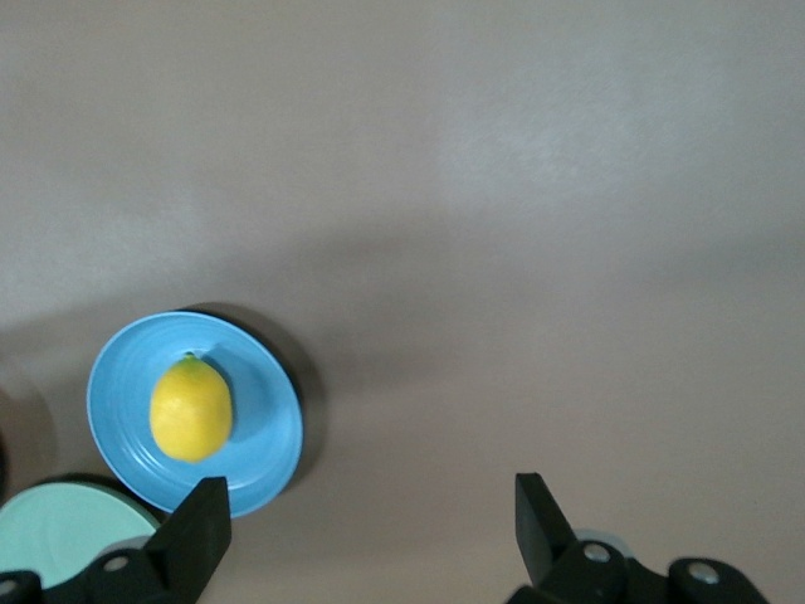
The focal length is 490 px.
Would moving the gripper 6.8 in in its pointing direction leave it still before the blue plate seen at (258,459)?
Yes
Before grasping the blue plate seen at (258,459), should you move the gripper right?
No
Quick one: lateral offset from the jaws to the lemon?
Probably 6.2 in to the left.
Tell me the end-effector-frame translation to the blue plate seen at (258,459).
Move the gripper 4.8 in to the left, 4.5 in down and 10.7 in forward.
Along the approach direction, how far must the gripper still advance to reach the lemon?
That'd be 8.6 in.
